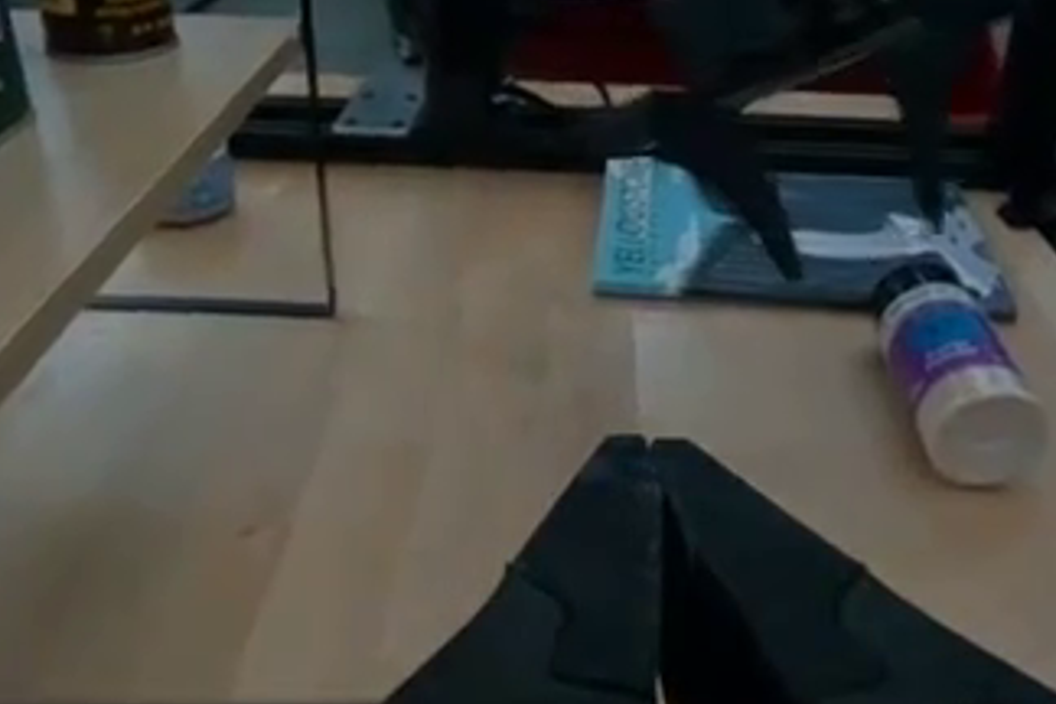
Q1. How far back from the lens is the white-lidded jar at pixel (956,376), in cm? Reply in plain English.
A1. In this image, the depth of the white-lidded jar at pixel (956,376) is roughly 41.5 cm.

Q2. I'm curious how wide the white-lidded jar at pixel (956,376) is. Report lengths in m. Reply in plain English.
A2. The real-world width of the white-lidded jar at pixel (956,376) is close to 0.043 m.

